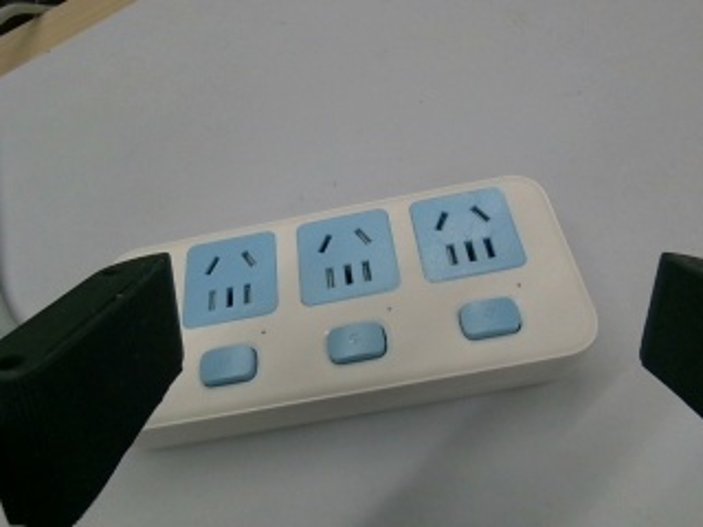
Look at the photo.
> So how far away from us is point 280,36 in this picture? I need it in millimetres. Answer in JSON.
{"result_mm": 288}
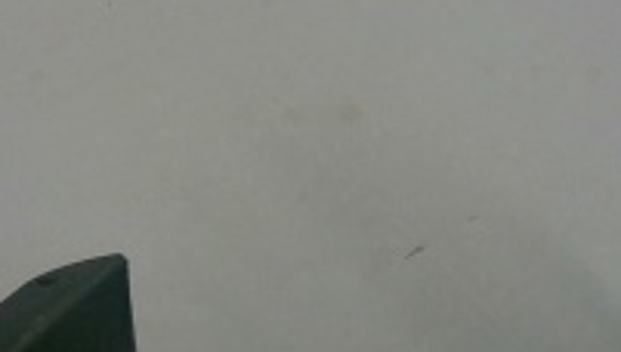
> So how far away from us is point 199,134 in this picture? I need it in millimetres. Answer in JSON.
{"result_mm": 205}
